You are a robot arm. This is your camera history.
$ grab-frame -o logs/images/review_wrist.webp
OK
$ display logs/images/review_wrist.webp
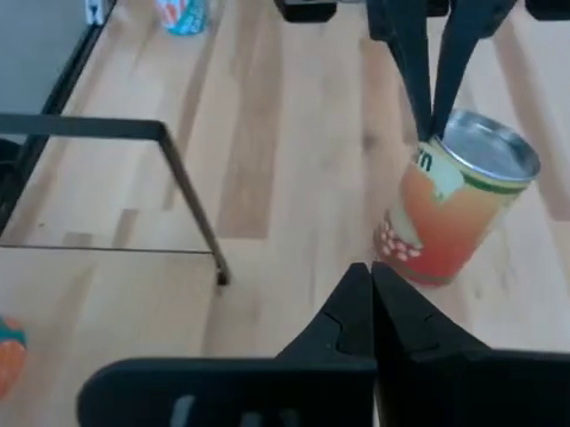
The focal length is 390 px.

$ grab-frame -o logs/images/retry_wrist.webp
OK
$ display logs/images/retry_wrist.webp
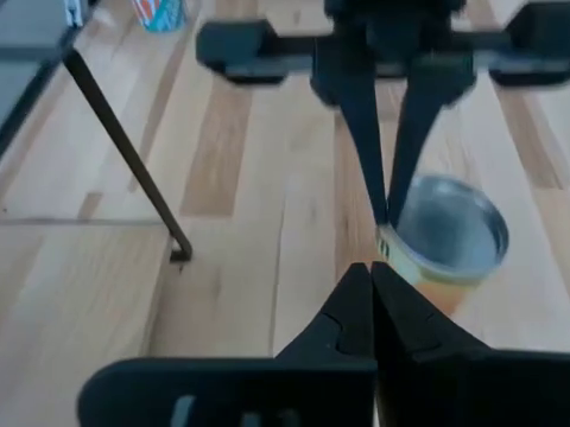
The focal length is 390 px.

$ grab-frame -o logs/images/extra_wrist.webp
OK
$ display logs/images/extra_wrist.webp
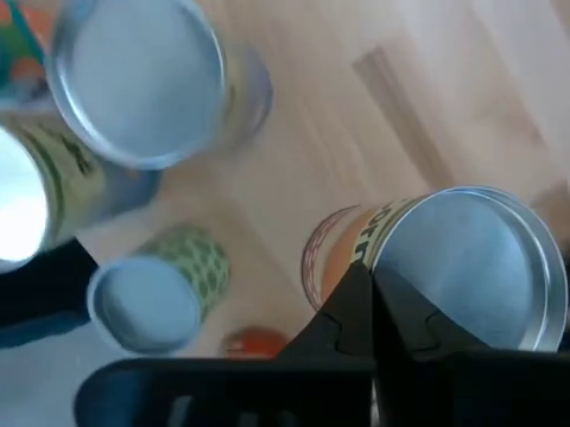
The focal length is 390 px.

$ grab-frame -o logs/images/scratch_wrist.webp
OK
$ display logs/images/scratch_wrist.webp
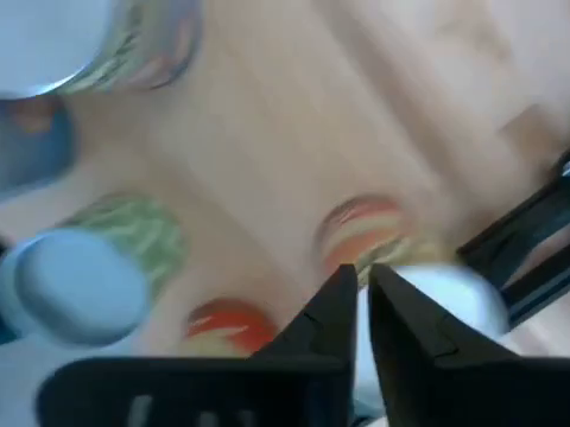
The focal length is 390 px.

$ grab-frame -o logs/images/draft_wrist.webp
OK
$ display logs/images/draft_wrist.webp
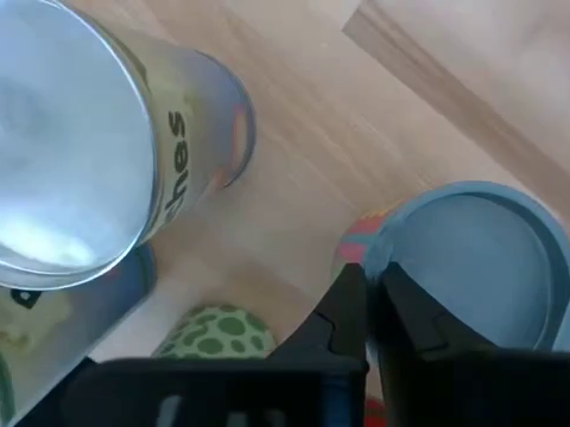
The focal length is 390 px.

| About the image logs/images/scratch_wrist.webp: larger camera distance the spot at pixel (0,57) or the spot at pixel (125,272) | spot at pixel (125,272) |
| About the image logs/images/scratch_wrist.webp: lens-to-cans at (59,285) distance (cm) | 18.3 |
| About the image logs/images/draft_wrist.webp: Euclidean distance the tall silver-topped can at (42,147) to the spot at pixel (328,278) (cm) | 13.5 |
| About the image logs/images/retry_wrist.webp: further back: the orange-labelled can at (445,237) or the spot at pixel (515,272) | spot at pixel (515,272) |
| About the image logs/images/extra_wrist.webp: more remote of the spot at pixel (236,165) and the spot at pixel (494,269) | spot at pixel (236,165) |
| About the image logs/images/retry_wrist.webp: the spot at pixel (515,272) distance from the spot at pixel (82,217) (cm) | 35.4 |
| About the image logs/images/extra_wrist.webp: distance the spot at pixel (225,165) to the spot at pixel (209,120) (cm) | 10.5 |
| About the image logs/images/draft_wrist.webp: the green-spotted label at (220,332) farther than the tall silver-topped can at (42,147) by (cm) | 9.5 |
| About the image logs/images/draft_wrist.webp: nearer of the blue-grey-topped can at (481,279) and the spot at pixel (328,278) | blue-grey-topped can at (481,279) |
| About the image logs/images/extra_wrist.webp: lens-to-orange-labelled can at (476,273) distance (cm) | 11.6 |
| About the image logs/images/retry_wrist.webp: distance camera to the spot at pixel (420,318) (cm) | 6.9 |
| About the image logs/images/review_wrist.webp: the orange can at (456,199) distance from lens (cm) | 21.0 |
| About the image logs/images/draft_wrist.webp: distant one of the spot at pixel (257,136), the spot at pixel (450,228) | spot at pixel (257,136) |
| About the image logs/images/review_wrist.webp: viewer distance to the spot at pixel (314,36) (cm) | 48.2 |
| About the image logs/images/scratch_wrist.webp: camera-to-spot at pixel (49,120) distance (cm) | 19.8 |
